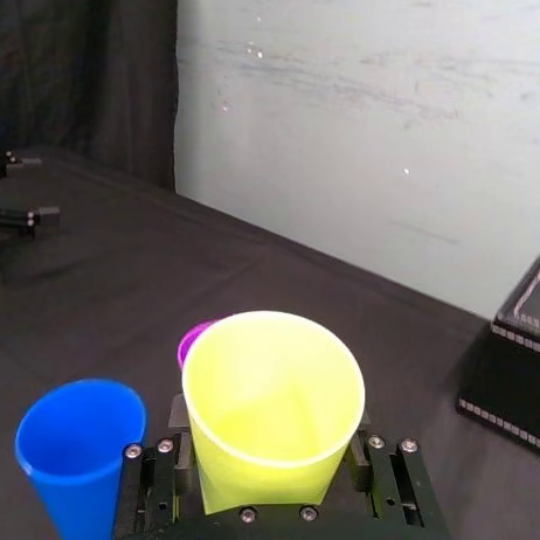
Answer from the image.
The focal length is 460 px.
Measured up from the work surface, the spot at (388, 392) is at 0.0 cm.
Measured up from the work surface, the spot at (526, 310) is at 9.6 cm.
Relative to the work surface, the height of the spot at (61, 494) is 7.2 cm.
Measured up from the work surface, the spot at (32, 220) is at 8.7 cm.
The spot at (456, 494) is 0.0 cm above the work surface.
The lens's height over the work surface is 27.4 cm.
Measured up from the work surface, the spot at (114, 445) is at 3.7 cm.
